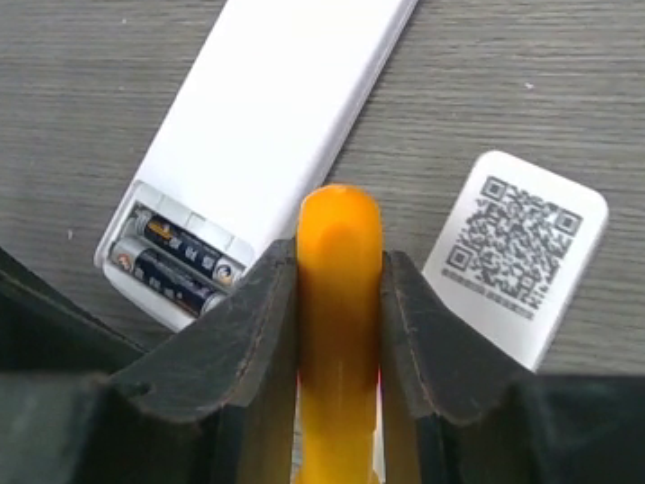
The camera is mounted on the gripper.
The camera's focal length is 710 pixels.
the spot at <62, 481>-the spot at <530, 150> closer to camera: the spot at <62, 481>
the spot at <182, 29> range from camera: 0.240 m
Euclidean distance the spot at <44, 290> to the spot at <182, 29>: 0.102 m
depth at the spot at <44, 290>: 0.192 m
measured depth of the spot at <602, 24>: 0.190 m
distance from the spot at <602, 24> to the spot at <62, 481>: 0.195 m
